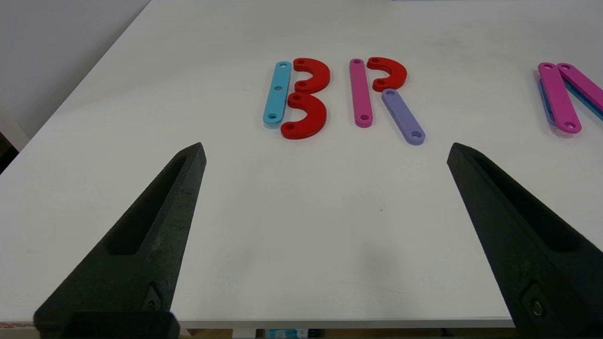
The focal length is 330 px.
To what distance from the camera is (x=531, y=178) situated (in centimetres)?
27.9

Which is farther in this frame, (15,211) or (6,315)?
(15,211)

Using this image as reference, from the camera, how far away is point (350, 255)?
9.31 inches

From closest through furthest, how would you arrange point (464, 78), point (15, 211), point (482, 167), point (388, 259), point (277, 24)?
point (482, 167) → point (388, 259) → point (15, 211) → point (464, 78) → point (277, 24)

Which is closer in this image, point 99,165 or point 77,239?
point 77,239

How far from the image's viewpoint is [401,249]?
23.8 centimetres

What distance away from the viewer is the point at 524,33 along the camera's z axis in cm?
46.0

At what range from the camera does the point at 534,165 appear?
0.29m

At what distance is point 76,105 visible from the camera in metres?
0.38

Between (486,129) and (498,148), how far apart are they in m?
0.03

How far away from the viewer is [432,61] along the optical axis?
0.41m

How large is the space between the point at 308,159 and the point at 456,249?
143 millimetres

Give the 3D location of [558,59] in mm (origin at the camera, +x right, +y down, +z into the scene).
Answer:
(331, -141, 409)

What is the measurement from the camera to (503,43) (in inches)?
17.47

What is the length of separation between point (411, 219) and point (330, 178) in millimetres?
76

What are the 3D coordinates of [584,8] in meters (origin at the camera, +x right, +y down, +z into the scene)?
(0.454, -0.258, 0.510)

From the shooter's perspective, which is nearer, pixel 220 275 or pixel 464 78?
pixel 220 275

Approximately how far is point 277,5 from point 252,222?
0.44 metres

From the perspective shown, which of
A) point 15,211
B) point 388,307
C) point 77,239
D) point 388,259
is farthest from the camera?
point 15,211

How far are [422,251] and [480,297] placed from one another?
4.5 cm

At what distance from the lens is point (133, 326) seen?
0.206 ft

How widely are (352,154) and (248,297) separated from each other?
15.7 centimetres

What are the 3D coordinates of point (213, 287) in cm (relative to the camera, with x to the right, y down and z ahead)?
(-6.0, 8.1, 22.5)
